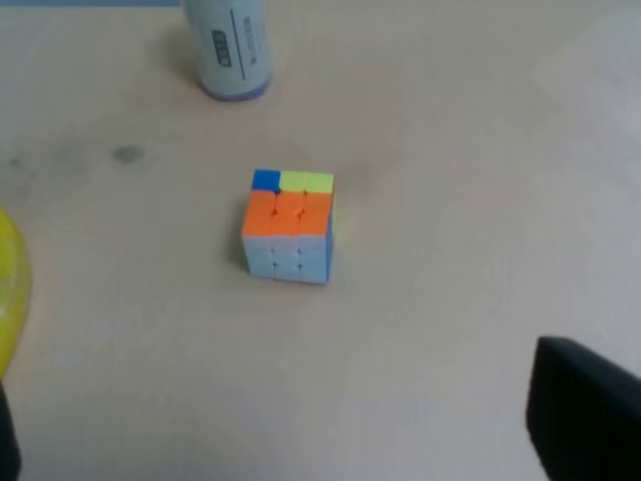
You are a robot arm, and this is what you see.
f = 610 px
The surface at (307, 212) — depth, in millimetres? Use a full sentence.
The z-distance from the camera to the surface at (307, 212) is 393 mm.

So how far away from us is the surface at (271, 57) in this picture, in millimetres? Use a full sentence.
The camera is separated from the surface at (271, 57) by 578 mm.

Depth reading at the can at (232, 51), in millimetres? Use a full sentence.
The picture puts the can at (232, 51) at a depth of 505 mm.

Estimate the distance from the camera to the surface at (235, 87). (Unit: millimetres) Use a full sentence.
The range from the camera to the surface at (235, 87) is 532 mm.

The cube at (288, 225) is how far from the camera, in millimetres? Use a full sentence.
The distance between the lens and the cube at (288, 225) is 387 mm.

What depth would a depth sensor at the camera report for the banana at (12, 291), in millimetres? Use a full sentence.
The banana at (12, 291) lies at roughly 403 mm from the camera.

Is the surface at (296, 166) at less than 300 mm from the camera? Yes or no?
No.

